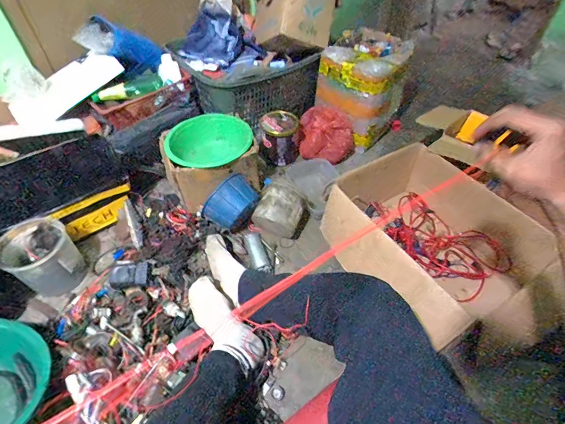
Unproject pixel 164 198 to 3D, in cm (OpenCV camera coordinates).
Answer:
(-40.8, -4.7, 117.1)

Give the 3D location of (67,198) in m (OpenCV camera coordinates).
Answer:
(-0.633, -0.040, 0.994)

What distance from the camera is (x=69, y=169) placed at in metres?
0.989

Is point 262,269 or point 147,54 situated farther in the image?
point 147,54

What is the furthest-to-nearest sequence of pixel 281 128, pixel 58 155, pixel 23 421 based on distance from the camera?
1. pixel 281 128
2. pixel 58 155
3. pixel 23 421

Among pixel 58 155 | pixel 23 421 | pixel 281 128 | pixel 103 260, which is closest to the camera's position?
pixel 23 421

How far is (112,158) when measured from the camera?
3.459ft

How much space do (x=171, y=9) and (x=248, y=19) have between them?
32.7 centimetres

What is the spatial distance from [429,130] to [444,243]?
41.2 cm

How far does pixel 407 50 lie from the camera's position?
51.34 inches

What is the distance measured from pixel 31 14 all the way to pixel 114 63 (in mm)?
279

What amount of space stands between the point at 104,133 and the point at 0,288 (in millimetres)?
530

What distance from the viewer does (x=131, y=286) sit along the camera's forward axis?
0.926 metres

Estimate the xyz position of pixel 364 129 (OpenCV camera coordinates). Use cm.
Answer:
(32.0, -32.1, 131.8)

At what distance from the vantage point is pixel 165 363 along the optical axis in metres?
0.781

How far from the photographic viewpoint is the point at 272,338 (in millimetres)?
842

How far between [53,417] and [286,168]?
39.70 inches

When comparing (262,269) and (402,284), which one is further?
(262,269)

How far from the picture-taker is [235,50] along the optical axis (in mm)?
1296

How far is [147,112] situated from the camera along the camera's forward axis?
3.702 ft

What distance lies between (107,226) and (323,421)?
2.878 ft

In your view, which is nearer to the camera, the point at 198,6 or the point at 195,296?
the point at 195,296

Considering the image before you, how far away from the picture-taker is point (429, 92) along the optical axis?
104.3 cm
